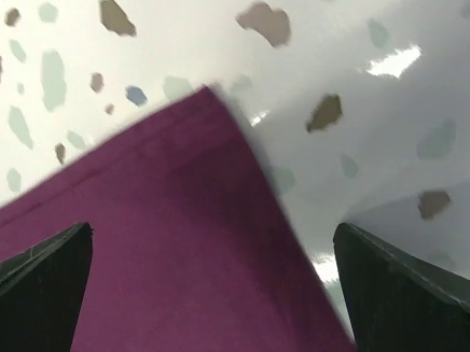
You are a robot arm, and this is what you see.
jaw tip to the purple cloth near x=209, y=333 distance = 0.07 m
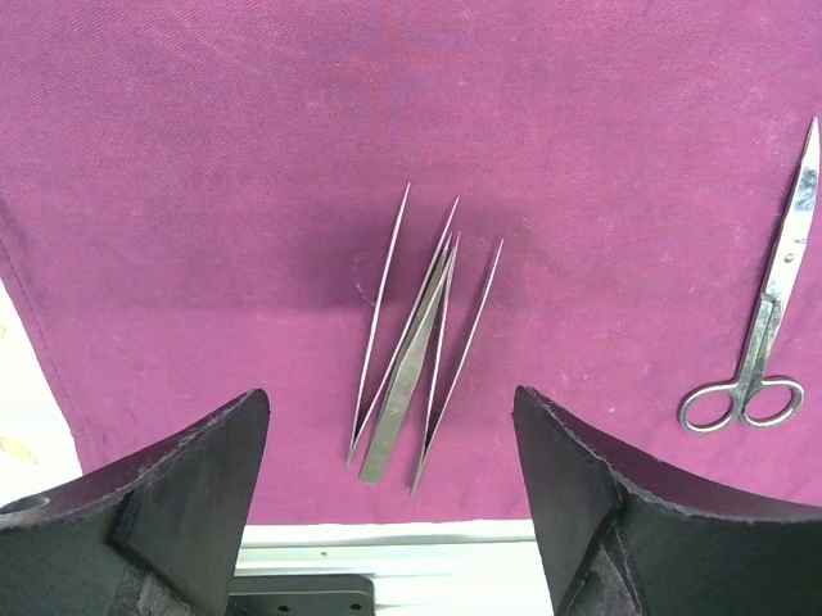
jaw tip to the purple cloth near x=209, y=159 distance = 0.10 m
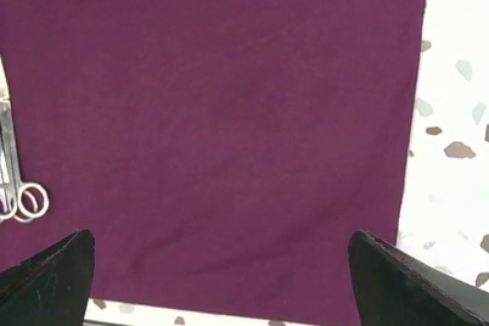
jaw tip to the scissors near x=22, y=200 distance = 0.29 m
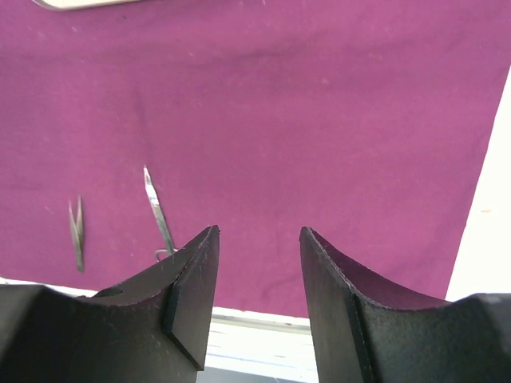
jaw tip to the purple cloth near x=275, y=117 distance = 0.16 m
